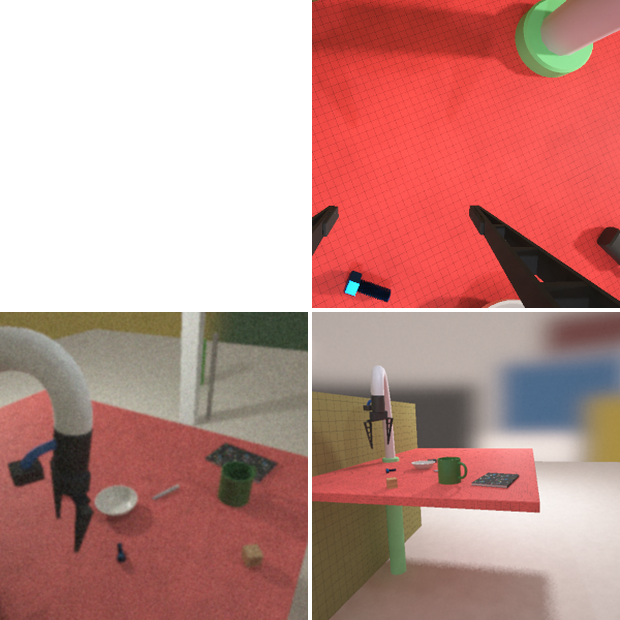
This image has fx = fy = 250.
how far between the spot at column 353, row 104 and the bolt at column 365, row 288
0.178 metres.
From where this photo was taken, how far away is the bolt at column 365, row 288?
0.229 metres.
Depth reading at the spot at column 335, row 225?
0.231 metres.
what is distance of the spot at column 425, row 45 to the camera
0.269 metres.
Nearer to camera: the spot at column 618, row 127, or the spot at column 327, row 280?
The spot at column 327, row 280.
The spot at column 353, row 104 — depth?
0.239 metres.
